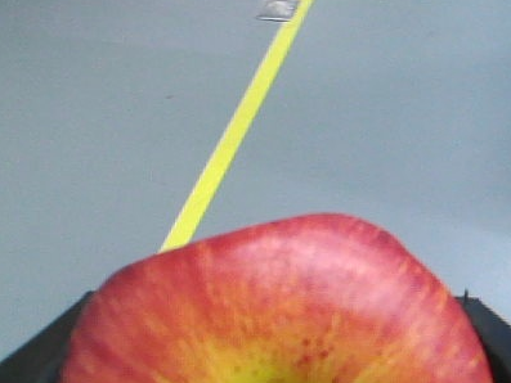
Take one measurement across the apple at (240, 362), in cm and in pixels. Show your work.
Real span ~ 6.2 cm
Endpoints: (65, 362), (485, 362)
Span in pixels = 485 - 65 = 420 px
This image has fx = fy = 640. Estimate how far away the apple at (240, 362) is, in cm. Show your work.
Distance from the camera = focal length * real span / span in pixels = 640 * 6.2 / 420 = 9.4 cm
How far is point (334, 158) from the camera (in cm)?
155.9
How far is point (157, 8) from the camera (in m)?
2.118
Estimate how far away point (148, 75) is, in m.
1.879
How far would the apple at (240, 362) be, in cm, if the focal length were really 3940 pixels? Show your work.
Distance from the camera = focal length * real span / span in pixels = 3940 * 6.2 / 420 = 58.2 cm
